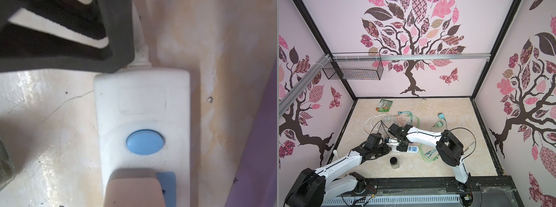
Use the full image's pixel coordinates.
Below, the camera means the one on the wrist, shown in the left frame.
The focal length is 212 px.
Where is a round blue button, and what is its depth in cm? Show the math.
Pixel: (144, 142)
Opposite edges: (125, 142), (164, 142)
Size in the image = 164 − 125 = 39 px
Physical size ≈ 2.0 cm
Depth = focal length × physical size / size in the image = 212 × 2.0 / 39 = 10.9 cm
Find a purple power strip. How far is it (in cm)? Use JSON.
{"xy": [267, 144], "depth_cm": 13.0}
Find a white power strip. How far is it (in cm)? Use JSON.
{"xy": [143, 102], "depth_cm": 10.8}
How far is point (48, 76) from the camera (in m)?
0.133
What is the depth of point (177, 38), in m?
0.132
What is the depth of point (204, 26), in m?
0.132
